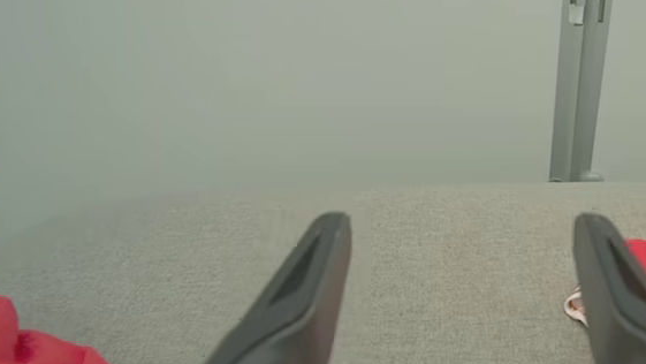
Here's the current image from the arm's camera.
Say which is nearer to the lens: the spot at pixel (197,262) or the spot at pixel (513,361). Of the spot at pixel (197,262) and the spot at pixel (513,361), the camera is closer to the spot at pixel (513,361).
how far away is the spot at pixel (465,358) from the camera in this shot The camera sees the spot at pixel (465,358) at a depth of 11.7 in.
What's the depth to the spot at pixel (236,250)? Relative to the camera, the spot at pixel (236,250) sits at a depth of 17.3 in.
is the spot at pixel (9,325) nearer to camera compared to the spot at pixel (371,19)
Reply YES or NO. YES
